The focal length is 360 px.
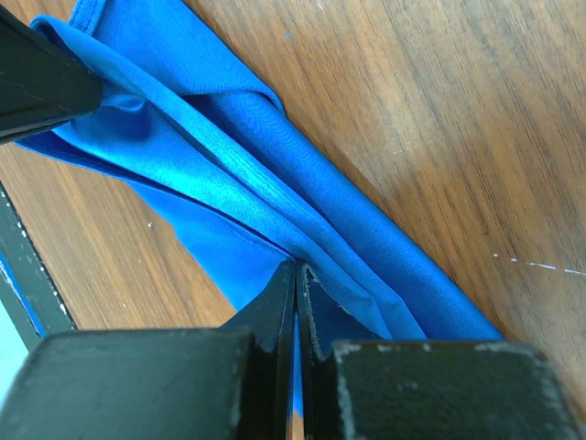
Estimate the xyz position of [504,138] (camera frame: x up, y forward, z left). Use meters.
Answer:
(0.025, 0.104, -0.060)

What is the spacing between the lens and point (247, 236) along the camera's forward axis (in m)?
0.15

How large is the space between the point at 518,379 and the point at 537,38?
0.10 m

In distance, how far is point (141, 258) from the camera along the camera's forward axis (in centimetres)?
21.7

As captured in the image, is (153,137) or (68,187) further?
(68,187)

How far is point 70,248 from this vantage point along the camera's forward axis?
0.849ft

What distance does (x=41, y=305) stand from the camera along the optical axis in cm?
31.2

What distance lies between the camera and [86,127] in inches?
5.36

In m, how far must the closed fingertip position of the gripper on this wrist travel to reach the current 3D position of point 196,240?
0.05

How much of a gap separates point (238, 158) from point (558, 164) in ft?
0.33

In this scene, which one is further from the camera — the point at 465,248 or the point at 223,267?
the point at 223,267

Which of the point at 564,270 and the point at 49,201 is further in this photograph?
the point at 49,201

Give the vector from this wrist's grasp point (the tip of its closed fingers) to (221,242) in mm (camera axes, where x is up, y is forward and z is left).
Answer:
(11, 10, 34)

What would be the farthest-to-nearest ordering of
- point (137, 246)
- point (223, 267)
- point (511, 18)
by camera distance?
point (137, 246), point (223, 267), point (511, 18)

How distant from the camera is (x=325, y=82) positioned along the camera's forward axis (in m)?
0.12

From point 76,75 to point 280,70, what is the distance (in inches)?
2.74

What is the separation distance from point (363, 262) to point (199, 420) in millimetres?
106

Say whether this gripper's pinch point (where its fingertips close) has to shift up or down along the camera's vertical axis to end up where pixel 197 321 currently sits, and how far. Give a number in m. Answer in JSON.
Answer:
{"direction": "down", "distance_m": 0.037}

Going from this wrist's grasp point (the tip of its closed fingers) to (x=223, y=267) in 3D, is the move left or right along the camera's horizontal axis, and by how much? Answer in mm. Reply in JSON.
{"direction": "left", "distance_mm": 33}

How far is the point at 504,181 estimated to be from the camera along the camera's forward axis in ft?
0.35

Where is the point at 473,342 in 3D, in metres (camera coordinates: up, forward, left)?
(-0.011, 0.034, -0.016)

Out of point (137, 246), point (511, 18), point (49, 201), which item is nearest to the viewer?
point (511, 18)

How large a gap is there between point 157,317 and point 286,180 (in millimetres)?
147

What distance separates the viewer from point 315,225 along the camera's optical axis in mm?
131

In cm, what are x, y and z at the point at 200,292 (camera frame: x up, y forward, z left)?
(-3.7, 19.8, 5.5)

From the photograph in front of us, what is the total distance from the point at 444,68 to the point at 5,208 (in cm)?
33.8

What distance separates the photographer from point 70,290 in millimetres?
280
